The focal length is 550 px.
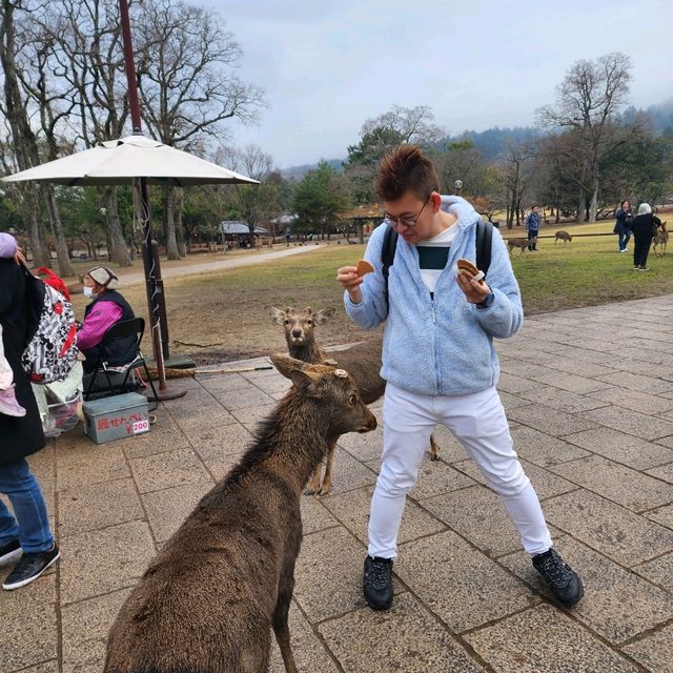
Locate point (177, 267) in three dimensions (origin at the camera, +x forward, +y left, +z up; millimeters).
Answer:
(33250, 9684, 4187)

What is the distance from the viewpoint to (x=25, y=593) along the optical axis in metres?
3.10

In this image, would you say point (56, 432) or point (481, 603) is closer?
point (481, 603)

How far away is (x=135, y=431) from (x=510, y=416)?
12.4 feet

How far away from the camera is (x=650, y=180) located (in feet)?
201

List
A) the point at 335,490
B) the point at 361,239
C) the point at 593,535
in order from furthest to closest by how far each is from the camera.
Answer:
1. the point at 361,239
2. the point at 335,490
3. the point at 593,535

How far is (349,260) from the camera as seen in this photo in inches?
1152

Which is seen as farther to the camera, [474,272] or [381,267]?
[381,267]

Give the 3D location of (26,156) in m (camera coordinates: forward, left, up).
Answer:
(25.16, 14.24, 8.29)

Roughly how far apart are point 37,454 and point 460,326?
429 centimetres

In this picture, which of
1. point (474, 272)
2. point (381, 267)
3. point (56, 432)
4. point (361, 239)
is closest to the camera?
point (474, 272)

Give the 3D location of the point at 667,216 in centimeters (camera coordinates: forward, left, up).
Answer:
(5450, -3295, 1200)

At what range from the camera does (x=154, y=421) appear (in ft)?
19.1

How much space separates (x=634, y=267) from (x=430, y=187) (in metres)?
17.7

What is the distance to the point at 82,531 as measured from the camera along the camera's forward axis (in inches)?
146

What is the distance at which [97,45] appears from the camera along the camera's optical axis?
2950 cm

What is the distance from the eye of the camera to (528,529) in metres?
2.80

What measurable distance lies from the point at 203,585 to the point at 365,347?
142 inches

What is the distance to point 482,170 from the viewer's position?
2350 inches

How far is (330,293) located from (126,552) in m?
12.9

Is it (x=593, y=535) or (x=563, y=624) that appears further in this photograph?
(x=593, y=535)

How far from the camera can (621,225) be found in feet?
77.5

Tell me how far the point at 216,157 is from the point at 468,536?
5122 cm
